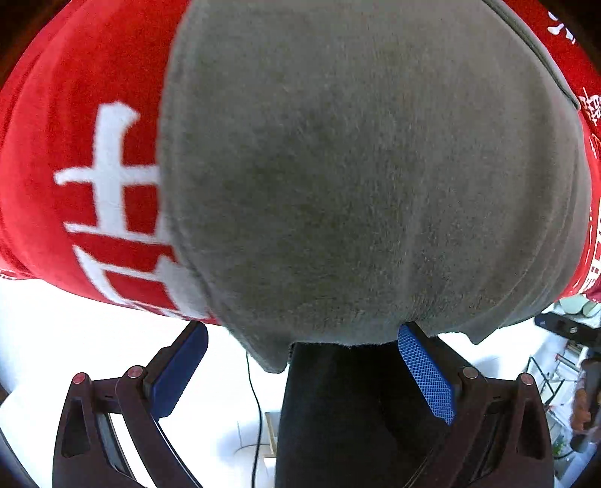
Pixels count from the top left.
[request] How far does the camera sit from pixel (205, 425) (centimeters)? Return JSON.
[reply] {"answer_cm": 70.4}
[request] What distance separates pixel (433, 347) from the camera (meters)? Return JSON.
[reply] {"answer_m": 0.081}
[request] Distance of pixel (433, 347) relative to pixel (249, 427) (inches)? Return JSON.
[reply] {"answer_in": 38.6}
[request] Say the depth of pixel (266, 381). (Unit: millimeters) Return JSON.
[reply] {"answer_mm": 716}
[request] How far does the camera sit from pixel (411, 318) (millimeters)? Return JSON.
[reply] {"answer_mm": 105}
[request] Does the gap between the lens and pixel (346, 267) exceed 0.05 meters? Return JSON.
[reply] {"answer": true}
